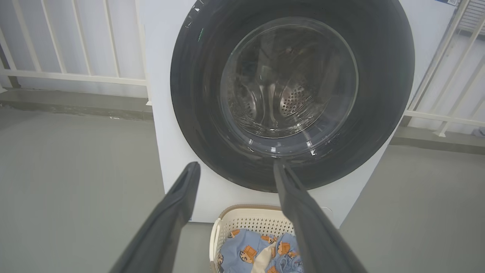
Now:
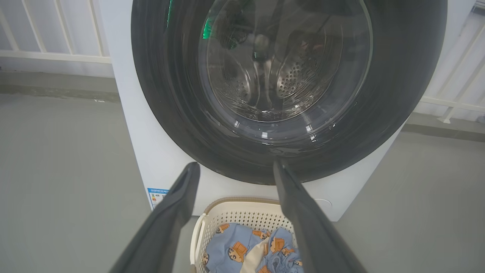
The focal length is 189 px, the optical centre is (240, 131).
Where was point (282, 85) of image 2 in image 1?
[284, 104]
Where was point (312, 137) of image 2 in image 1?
[312, 151]
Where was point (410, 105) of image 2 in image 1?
[393, 123]
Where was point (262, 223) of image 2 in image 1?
[269, 229]
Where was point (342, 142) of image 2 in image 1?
[337, 154]
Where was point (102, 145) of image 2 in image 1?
[119, 159]
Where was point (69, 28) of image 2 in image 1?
[90, 52]
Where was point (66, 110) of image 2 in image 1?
[83, 126]
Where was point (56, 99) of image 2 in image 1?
[73, 116]
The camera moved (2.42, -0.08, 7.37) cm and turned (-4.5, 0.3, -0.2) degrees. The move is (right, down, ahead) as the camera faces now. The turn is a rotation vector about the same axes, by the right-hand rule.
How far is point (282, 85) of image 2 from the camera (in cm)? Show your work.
In image 1: (284, 104)
Lens distortion: small
Corrected for the turn = (284, 104) rotated by (4.5, -0.3, 0.2) degrees = (284, 89)
Parallax in y = 89 − 85 = 4 px, too small to triangulate
Estimated depth ≈ 38.0 cm
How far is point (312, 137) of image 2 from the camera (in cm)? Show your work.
In image 1: (312, 151)
Lens distortion: small
Corrected for the turn = (312, 151) rotated by (4.5, -0.3, 0.2) degrees = (310, 136)
Parallax in x = 310 − 312 = -2 px, too small to triangulate
Estimated depth ≈ 39.5 cm
